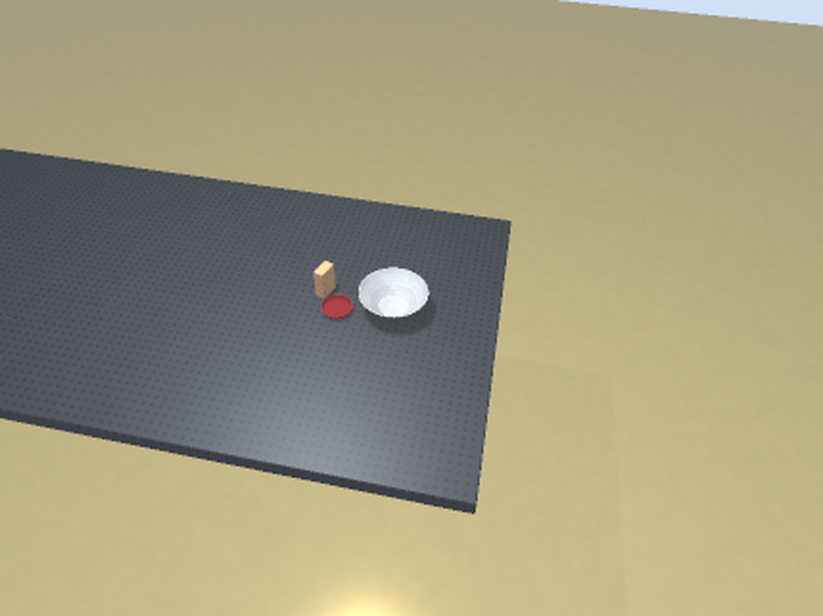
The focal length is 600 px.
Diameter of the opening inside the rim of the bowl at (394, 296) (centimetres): 13
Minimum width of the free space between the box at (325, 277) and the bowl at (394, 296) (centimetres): 6
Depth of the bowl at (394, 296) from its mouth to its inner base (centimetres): 4
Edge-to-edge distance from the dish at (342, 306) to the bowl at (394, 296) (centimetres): 3
